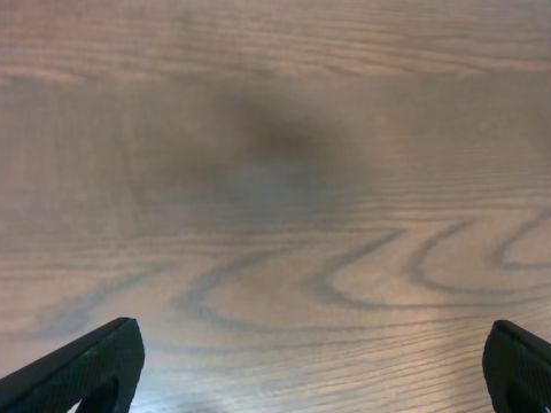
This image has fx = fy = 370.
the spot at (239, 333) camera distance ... 318 millimeters
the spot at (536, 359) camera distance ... 69 millimeters
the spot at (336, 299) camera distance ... 336 millimeters
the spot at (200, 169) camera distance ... 354 millimeters
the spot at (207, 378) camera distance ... 306 millimeters
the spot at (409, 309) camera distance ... 342 millimeters
